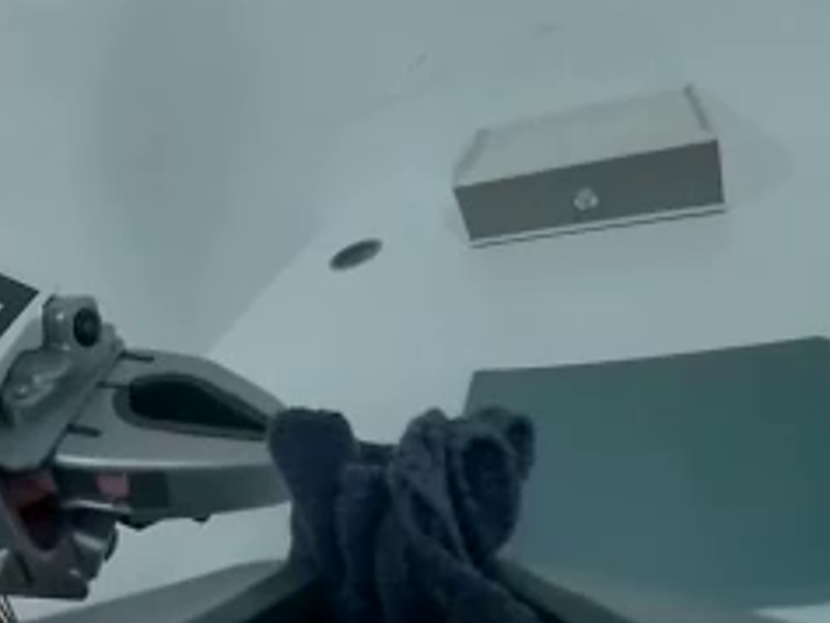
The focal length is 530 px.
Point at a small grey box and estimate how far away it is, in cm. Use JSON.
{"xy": [639, 159], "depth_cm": 40.6}
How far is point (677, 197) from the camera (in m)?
0.41
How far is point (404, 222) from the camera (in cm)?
63.0
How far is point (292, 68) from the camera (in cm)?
60.1
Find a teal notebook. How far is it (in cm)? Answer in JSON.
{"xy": [726, 477], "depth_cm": 20.5}
